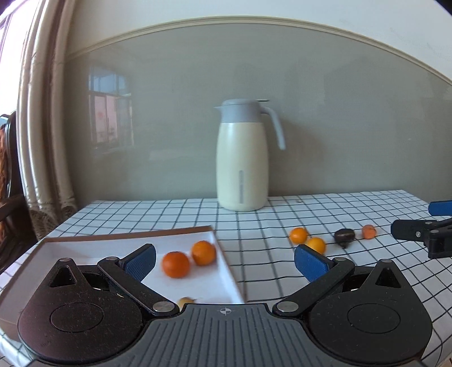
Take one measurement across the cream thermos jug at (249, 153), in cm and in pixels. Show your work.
Physical size ≈ 26.7 cm
Endpoints: (249, 99), (251, 210)
Size in pixels = sqrt((251 - 249)^2 + (210 - 99)^2) = 111 px
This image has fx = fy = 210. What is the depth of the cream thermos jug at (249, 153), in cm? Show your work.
Depth = focal length * physical size / size in pixels = 210 * 26.7 / 111 = 50.5 cm
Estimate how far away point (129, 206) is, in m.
0.568
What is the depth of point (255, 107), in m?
0.464
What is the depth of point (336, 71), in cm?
51.9
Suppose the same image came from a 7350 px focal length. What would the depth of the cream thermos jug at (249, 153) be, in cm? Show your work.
Depth = focal length * physical size / size in pixels = 7350 * 26.7 / 111 = 1768.0 cm
